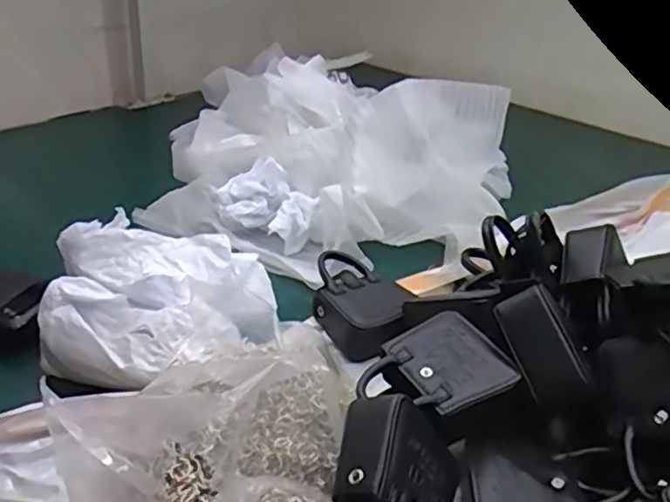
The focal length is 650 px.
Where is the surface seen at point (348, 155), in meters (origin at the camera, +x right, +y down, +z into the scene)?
(0.013, -0.093, 0.633)

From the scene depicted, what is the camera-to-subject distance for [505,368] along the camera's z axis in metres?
0.401

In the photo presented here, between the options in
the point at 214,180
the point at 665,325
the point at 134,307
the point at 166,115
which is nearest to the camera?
the point at 665,325

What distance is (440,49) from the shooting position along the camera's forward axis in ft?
4.336

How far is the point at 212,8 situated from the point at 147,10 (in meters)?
0.172

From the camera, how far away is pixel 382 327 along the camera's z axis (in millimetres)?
503

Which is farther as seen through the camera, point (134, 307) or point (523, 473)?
point (134, 307)

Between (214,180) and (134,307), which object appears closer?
(134,307)

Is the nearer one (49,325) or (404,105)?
(49,325)

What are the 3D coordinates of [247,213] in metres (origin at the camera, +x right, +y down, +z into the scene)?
(-0.089, -0.038, 0.662)

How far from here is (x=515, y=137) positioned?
101.4 centimetres

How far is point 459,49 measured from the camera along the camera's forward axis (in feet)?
4.303

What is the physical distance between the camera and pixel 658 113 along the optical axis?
4.084ft

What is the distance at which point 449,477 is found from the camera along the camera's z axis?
370 mm

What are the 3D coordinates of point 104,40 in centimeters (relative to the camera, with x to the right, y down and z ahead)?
(-38.9, -35.5, 110.2)

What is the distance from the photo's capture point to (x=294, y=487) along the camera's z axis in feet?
1.256

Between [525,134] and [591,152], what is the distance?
0.367ft

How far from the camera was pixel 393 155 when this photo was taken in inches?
25.41

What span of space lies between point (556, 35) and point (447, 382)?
1056mm

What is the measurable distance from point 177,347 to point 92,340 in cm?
5.8

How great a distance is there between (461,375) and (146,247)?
26.8 centimetres

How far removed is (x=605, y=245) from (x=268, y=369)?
269mm

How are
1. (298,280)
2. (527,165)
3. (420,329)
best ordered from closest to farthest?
(420,329), (298,280), (527,165)
